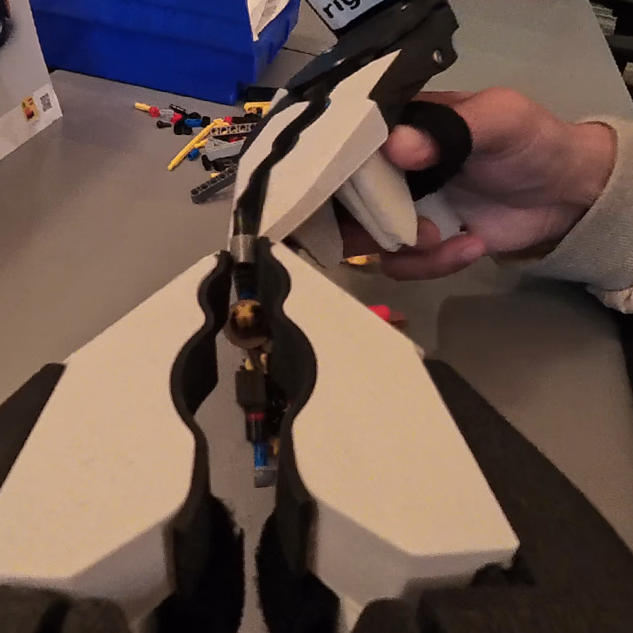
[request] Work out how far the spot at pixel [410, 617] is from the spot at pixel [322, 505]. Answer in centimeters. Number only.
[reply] 1.6
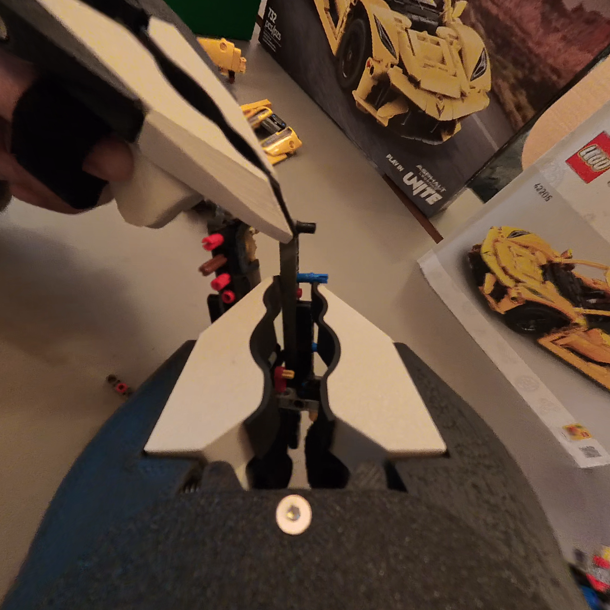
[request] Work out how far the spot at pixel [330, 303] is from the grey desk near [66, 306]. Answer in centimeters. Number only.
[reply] 19.4
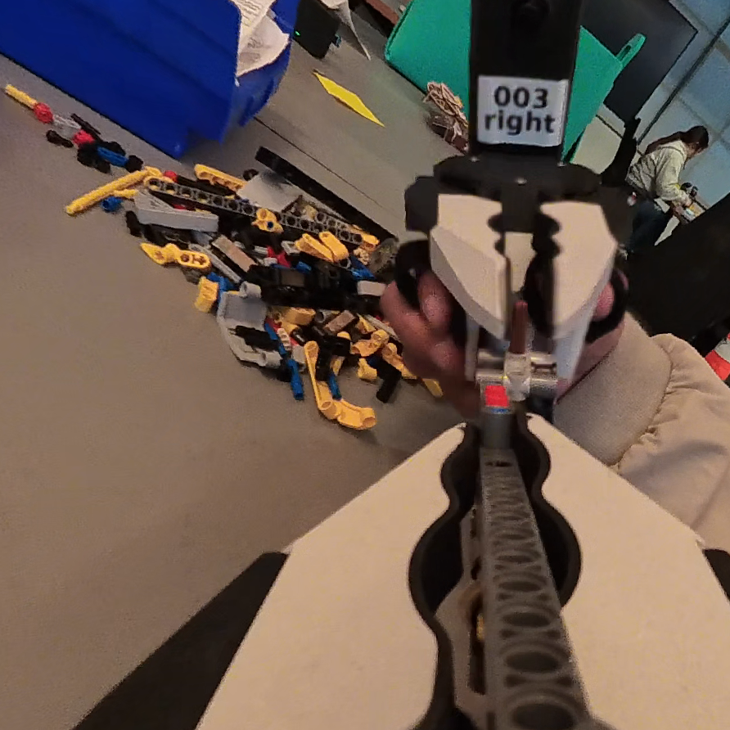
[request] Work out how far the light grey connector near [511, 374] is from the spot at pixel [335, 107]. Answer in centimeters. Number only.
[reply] 77.3
